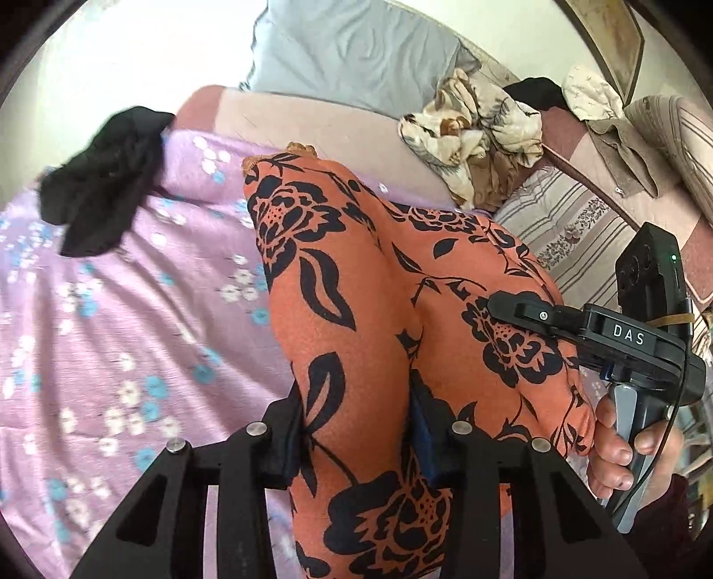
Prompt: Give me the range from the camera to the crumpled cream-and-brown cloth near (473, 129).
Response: 59.2 centimetres.

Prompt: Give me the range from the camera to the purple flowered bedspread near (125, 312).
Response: 23.1 centimetres.

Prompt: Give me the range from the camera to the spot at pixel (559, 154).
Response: 56.5 centimetres.

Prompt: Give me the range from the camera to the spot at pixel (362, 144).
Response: 51.7 centimetres.

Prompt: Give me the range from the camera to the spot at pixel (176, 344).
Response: 23.4 centimetres.

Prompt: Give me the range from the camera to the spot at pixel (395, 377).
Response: 9.1 centimetres.

